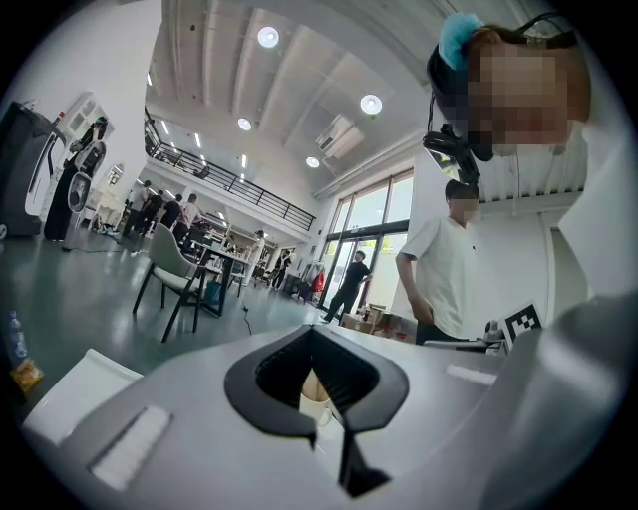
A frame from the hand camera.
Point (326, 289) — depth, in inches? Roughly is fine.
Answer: 194 inches.
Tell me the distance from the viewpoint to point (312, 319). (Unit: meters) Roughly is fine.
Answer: Roughly 3.19 meters.
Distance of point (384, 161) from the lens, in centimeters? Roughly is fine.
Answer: 421 centimeters.
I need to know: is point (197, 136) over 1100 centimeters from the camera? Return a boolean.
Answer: False
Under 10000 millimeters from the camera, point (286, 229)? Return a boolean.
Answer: True
